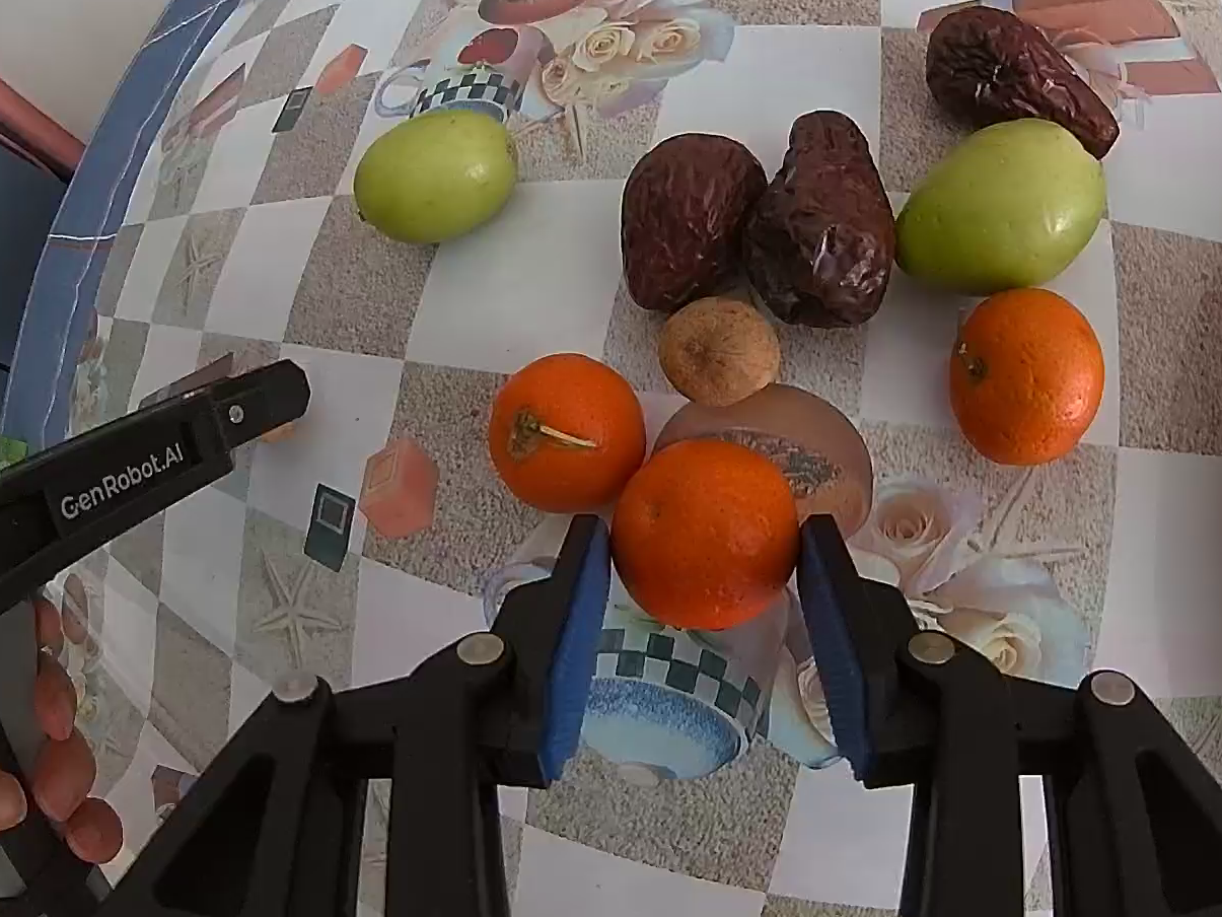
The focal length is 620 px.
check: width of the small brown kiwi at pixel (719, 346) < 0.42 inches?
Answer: no
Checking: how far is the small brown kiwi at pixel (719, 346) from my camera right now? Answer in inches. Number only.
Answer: 5.2
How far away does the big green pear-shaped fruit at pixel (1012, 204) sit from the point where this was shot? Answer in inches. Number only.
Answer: 4.5
